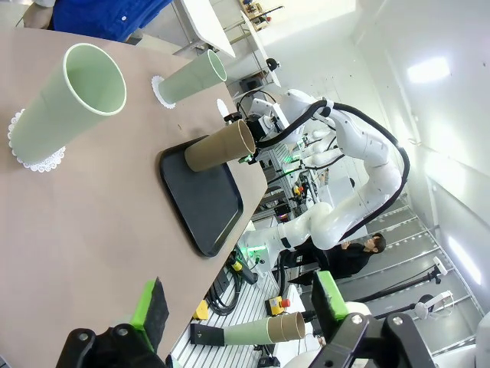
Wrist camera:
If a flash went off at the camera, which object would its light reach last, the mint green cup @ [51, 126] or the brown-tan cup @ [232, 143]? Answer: The brown-tan cup.
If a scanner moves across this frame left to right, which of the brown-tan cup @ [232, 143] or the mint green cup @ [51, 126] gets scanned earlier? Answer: The mint green cup.
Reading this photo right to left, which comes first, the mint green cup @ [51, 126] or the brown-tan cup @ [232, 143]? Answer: The brown-tan cup.
